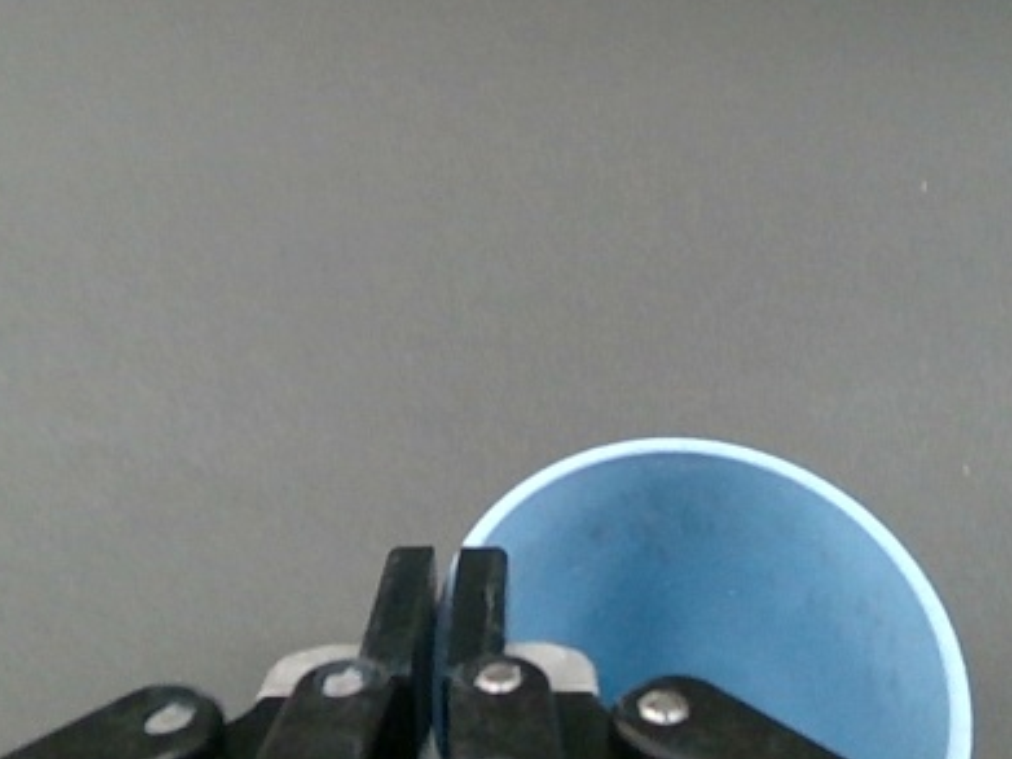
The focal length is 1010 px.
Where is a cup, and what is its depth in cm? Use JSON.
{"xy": [669, 558], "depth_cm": 19.8}
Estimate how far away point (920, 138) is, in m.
0.315
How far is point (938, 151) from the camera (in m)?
0.313
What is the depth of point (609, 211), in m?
0.301
